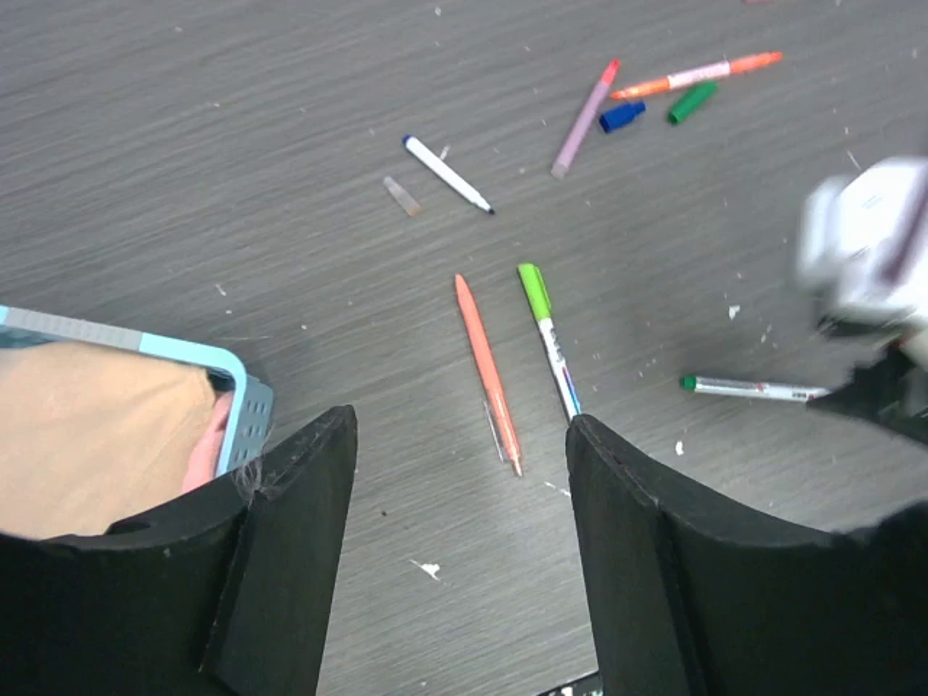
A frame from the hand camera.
Cutting the photo along a vertical line between the orange pen at (x=466, y=300) and the orange-and-white pen at (x=756, y=61), which half, right or left, would the orange pen at (x=466, y=300) end up in? Answer in JSON.
Answer: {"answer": "left"}
If you push the blue cap at (x=624, y=115) sideways from its left side, as seen from the camera, does it move toward the gripper or away from the gripper? Answer in JSON.
Answer: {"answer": "away from the gripper"}
If the photo is flipped horizontally, on which side of the orange-and-white pen at (x=756, y=61) would the orange pen at (x=466, y=300) appear: left or right? Answer in JSON.
Answer: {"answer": "right"}
